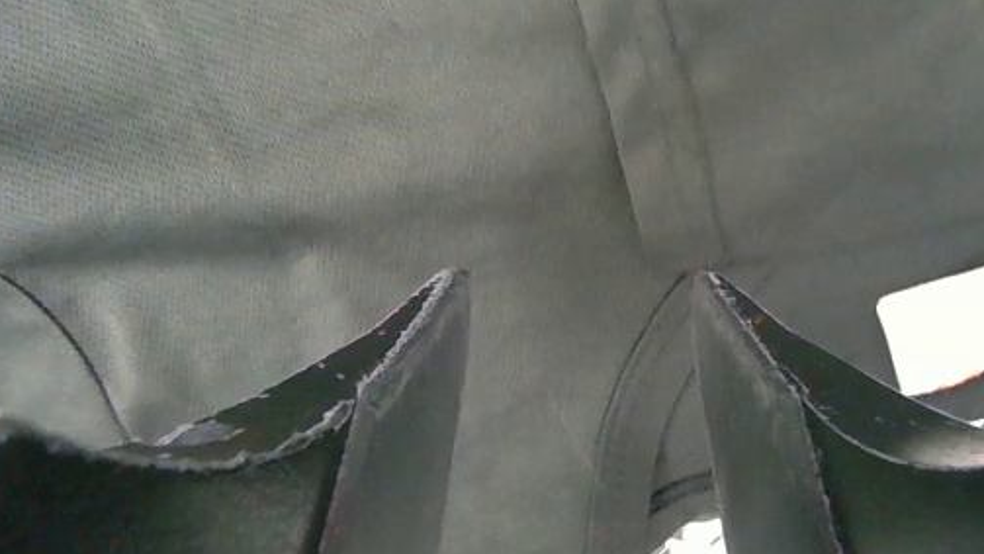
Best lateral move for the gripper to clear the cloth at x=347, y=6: right.
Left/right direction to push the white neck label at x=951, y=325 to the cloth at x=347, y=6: left.
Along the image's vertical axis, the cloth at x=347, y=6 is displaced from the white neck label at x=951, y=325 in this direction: up.
